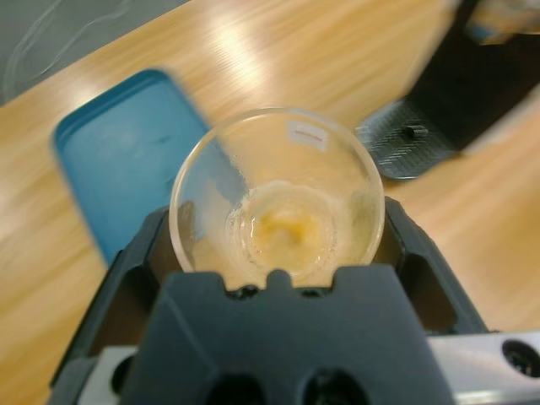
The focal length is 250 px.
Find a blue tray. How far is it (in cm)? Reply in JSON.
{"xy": [122, 147], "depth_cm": 30.2}
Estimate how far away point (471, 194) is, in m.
0.264
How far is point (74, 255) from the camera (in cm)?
27.2
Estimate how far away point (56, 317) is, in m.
0.255
